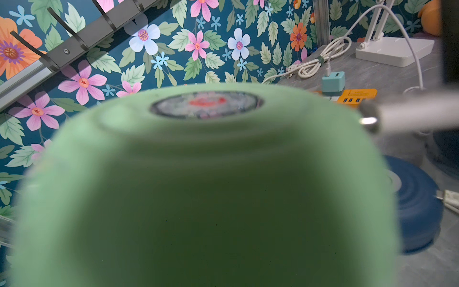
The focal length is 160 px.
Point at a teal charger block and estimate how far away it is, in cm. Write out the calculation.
Position in the image: (332, 82)
Opposite edges: (332, 72), (333, 91)
Apparent span = √((333 - 332)² + (91 - 72)²) = 19 px
Physical span ≈ 4.4 cm
Depth = focal length × physical span / apparent span = 160 × 4.4 / 19 = 37.1 cm
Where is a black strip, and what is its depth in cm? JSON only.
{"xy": [67, 28], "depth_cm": 35.8}
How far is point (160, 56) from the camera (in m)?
0.458
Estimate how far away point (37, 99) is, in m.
0.389
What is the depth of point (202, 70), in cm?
52.4
